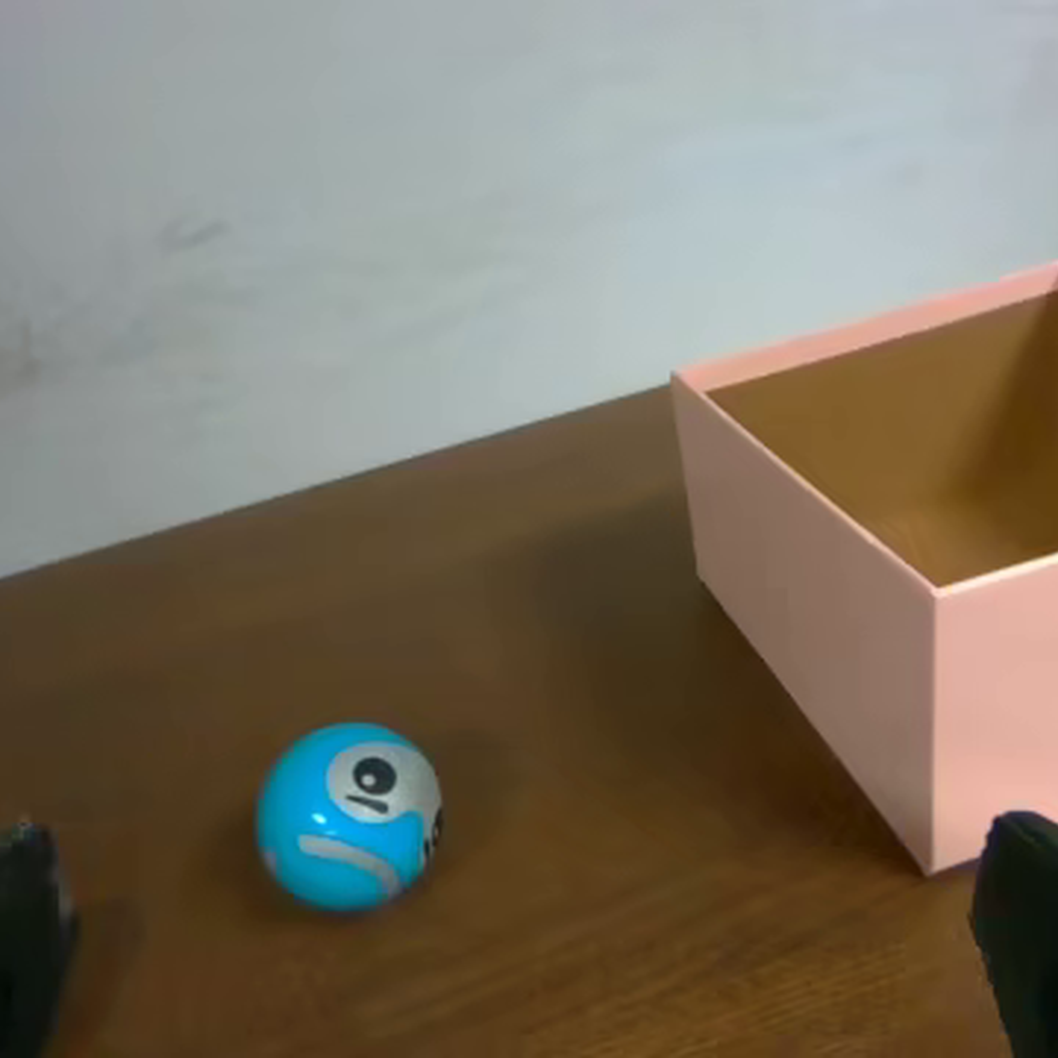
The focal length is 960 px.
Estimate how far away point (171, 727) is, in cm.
42.8
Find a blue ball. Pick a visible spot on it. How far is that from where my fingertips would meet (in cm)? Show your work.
Where the fingertips would meet: at (522, 869), depth ≈ 9.5 cm
Blue ball: at (351, 815), depth ≈ 28.6 cm
Ahead = object depth - fingertip depth = 28.6 - 9.5 = 19.1 cm
Right of the fingertips ≈ -5.3 cm
Down from the fingertips ≈ 5.1 cm
Distance = √(ahead² + right² + down²) = √(19.1² + (-5.3)² + 5.1²) = 20.5 cm
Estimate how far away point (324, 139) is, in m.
0.532
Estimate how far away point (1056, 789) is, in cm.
27.7
